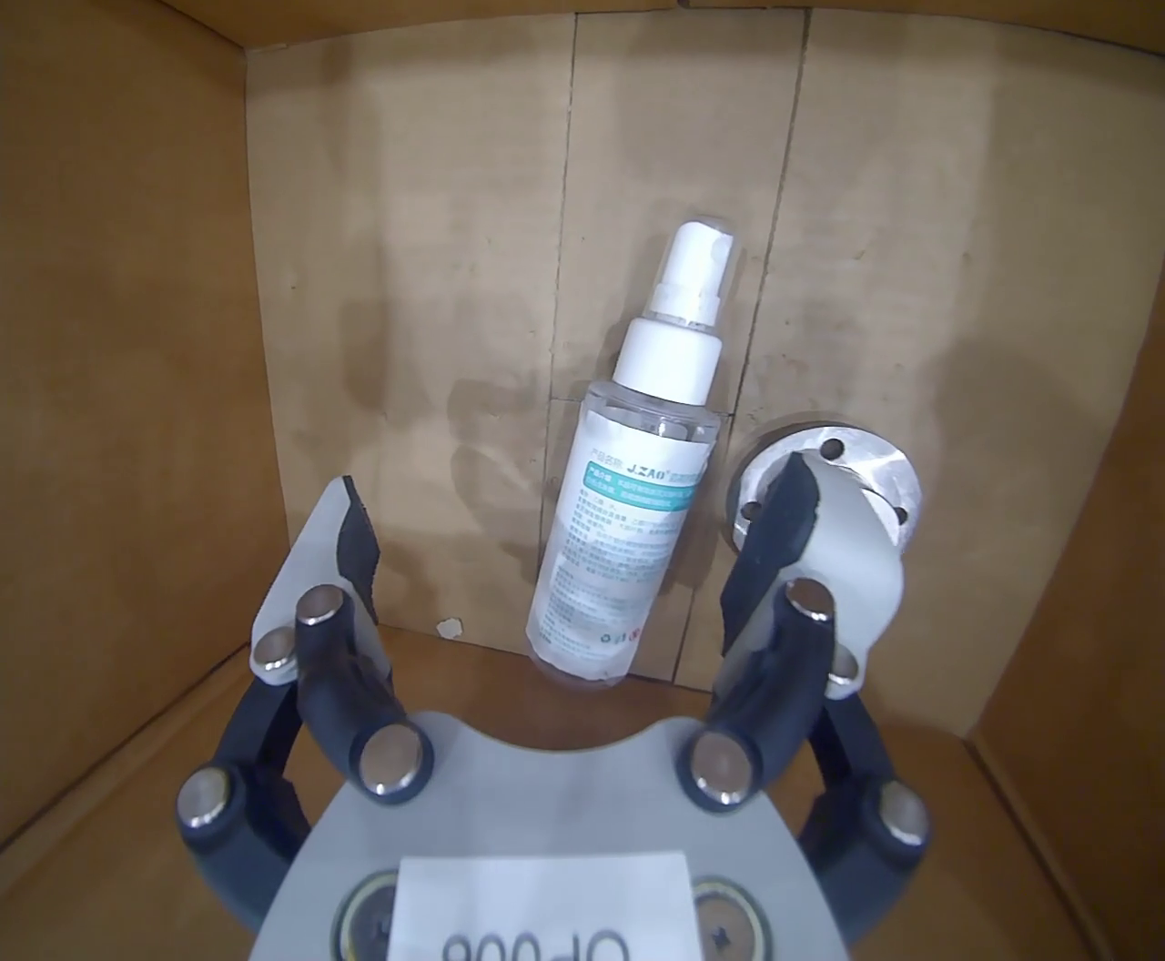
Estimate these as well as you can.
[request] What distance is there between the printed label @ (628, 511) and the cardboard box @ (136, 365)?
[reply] Approximately 149 mm
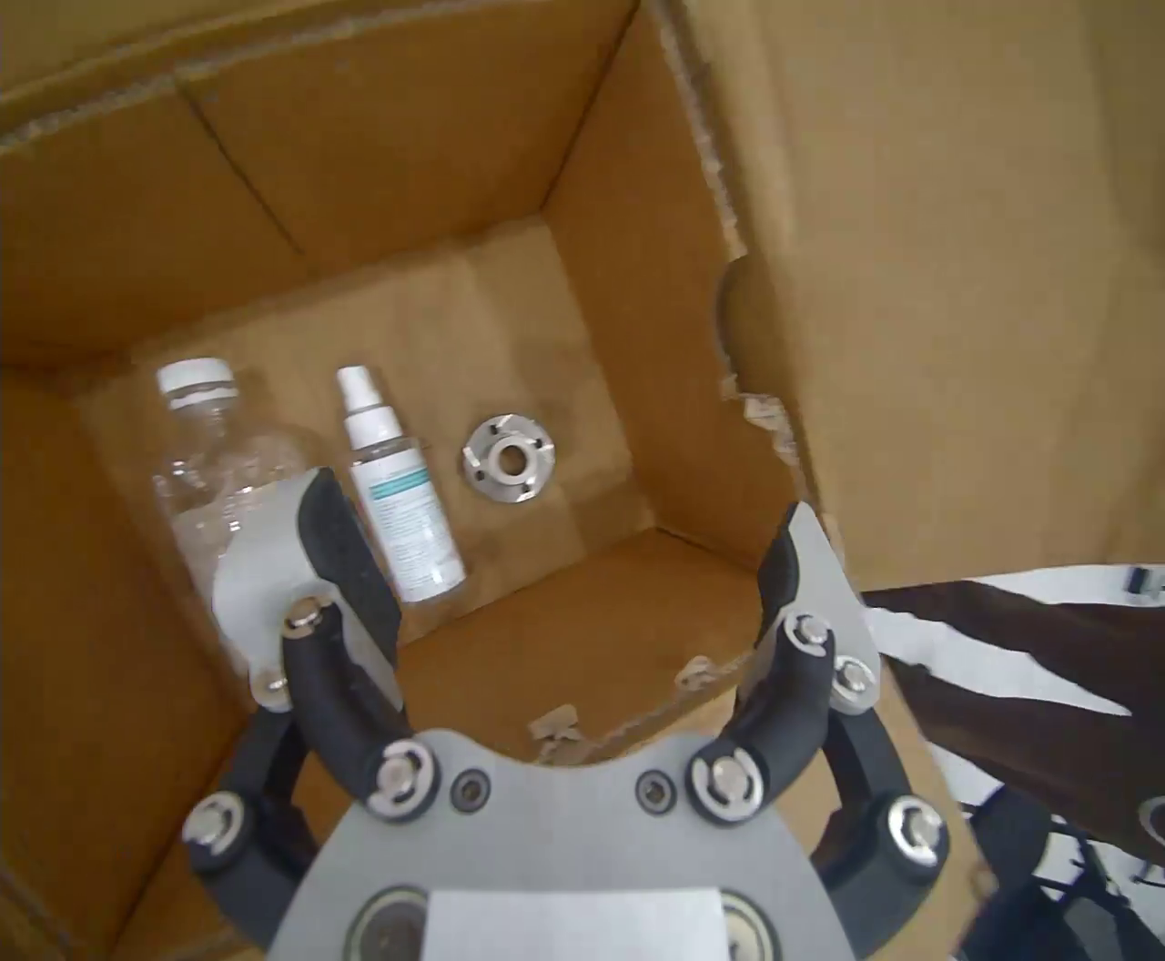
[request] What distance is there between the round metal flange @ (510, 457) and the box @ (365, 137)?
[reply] Approximately 172 mm
